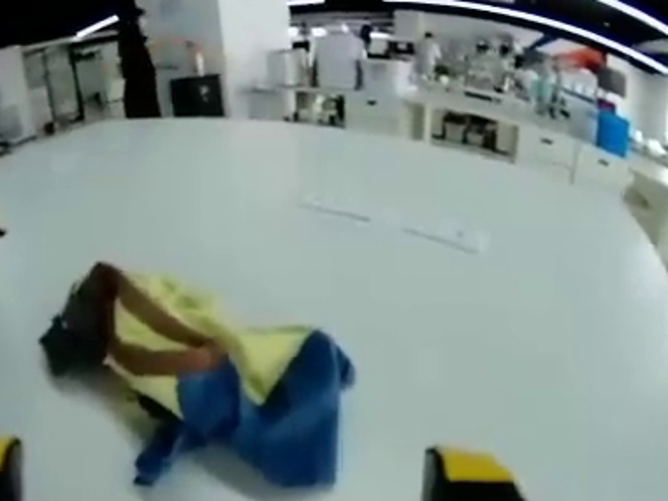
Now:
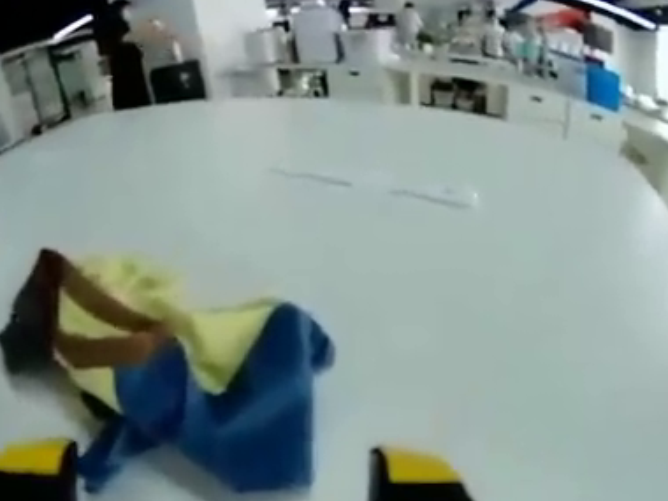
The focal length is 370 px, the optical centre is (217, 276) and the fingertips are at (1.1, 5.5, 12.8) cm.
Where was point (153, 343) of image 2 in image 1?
[211, 358]
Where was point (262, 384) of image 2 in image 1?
[299, 398]
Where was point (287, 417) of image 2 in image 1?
[321, 427]
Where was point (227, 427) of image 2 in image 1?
[271, 433]
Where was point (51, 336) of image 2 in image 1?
[106, 344]
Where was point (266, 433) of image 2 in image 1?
[304, 439]
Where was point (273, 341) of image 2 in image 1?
[309, 363]
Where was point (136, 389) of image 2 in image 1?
[196, 397]
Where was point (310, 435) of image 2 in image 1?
[336, 442]
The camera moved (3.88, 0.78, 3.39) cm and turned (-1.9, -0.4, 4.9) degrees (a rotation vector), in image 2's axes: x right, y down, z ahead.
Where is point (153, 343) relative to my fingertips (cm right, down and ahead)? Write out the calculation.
In image 1: (211, 358)
Lens distortion: small
With the camera's turn undone = (211, 358) rotated by (1.9, 0.4, -4.9) degrees = (220, 345)
Disparity in x = 220 − 153 = 67 px
Pixels from centre = 220 − 217 = 3 px
Depth = (focal length × move right − pixels from centre × move ahead) ÷ disparity = (370 × 3.88 − 3 × 3.39) ÷ 67 = (1435.6 − 10.17) ÷ 67 = 1425.43 ÷ 67 = 21.3 cm
Right of the camera ≈ -3.8 cm
Down from the camera ≈ 4.0 cm
Offset = (right, down, depth) − fingertips = (-3.8, 4.0, 21.3) − (1.1, 5.5, 12.8) = (-4.9, -1.5, 8.5) cm
Between the fingers? no
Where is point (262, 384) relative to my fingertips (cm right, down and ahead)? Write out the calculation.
In image 1: (299, 398)
Lens distortion: too large to triangulate
Depth ≈ 19.9 cm
Right of the camera ≈ 2.5 cm
Down from the camera ≈ 6.0 cm
Offset = (right, down, depth) − fingertips = (2.5, 6.0, 19.9) − (1.1, 5.5, 12.8) = (1.4, 0.5, 7.1) cm
Between the fingers? no
